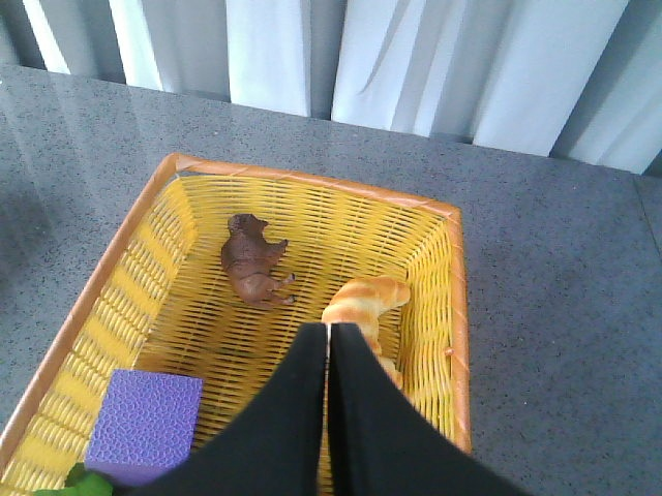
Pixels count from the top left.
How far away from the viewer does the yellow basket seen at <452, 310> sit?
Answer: 415 millimeters
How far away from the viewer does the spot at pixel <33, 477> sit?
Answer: 317 millimeters
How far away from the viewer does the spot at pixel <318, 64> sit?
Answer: 606 millimeters
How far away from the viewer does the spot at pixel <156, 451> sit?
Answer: 318 millimeters
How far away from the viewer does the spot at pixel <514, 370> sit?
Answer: 455 millimeters
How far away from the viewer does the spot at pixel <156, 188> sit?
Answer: 455 millimeters
